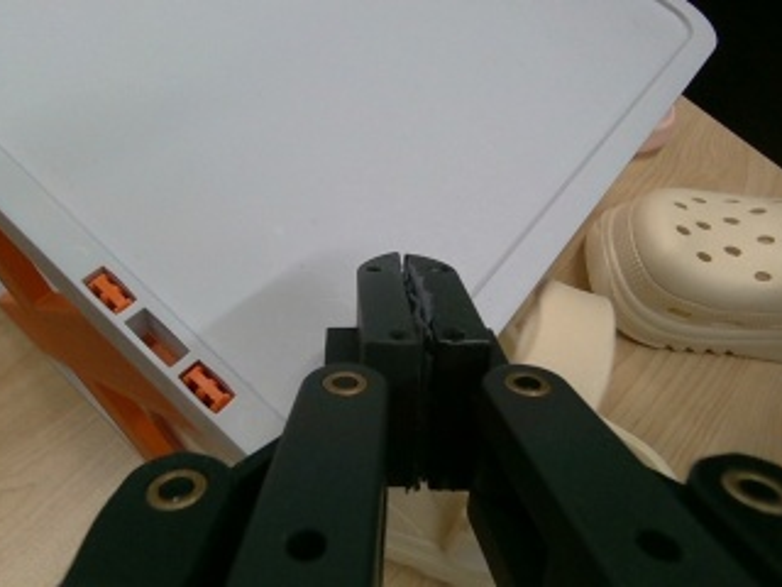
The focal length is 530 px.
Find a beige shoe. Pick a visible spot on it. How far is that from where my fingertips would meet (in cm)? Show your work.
Where the fingertips would meet: pixel (397, 303), depth ≈ 11.2 cm
Beige shoe: pixel (729, 272), depth ≈ 30.1 cm
Ahead = object depth - fingertip depth = 30.1 - 11.2 = 18.9 cm
Right of the fingertips ≈ 20.7 cm
Down from the fingertips ≈ -1.4 cm
Straight-line distance = √(ahead² + right² + down²) = √(18.9² + 20.7² + (-1.4)²) = 28.1 cm
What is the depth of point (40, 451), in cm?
23.7
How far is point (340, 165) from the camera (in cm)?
13.2
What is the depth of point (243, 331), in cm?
10.5
